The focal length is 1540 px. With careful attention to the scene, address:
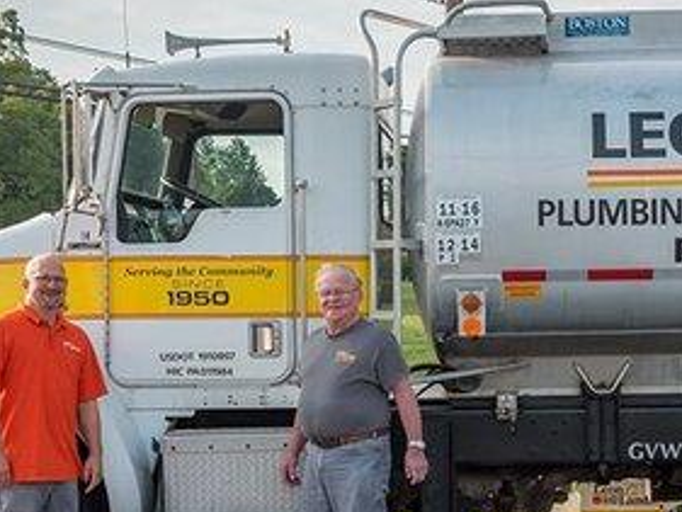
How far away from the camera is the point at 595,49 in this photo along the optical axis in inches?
293

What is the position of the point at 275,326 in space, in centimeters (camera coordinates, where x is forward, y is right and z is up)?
(755, -32, -34)

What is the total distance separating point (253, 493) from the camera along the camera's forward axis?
7427mm

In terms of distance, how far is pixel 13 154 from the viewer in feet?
230

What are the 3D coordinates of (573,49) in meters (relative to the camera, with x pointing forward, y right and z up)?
(7.45, 1.13, 1.00)

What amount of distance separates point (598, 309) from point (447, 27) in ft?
5.01

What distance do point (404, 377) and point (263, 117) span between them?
5.54 feet

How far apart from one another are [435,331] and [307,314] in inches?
25.1

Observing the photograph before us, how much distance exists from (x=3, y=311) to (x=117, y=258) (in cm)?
63

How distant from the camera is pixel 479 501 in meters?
7.72

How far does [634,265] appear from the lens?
23.6 ft

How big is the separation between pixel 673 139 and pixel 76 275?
116 inches

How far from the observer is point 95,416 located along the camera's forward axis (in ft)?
23.5

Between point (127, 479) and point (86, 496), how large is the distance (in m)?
0.26

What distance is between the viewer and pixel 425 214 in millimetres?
7276

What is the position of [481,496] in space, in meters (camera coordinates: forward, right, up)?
(7.70, 0.71, -1.21)

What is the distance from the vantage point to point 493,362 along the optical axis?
7.52 metres

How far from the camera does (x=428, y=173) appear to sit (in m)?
7.24
